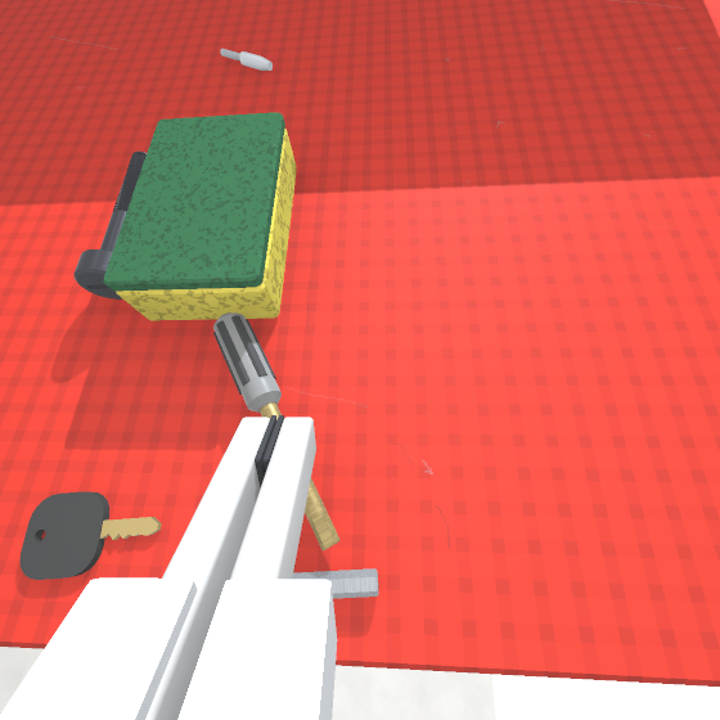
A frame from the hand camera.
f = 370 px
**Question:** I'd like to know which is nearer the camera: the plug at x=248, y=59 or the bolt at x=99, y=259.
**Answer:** bolt

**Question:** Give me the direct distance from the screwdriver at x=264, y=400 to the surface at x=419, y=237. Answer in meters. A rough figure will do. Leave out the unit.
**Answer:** 0.10

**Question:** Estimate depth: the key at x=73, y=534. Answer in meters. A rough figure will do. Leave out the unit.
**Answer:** 0.13

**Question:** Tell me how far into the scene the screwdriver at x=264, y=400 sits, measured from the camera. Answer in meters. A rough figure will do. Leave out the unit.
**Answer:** 0.13

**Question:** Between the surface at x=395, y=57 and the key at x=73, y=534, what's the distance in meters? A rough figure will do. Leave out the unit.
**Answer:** 0.30

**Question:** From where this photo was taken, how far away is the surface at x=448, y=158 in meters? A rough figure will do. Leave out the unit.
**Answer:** 0.19

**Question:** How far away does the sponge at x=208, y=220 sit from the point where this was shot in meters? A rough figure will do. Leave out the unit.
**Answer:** 0.15

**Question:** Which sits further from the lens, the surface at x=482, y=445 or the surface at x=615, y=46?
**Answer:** surface at x=615, y=46

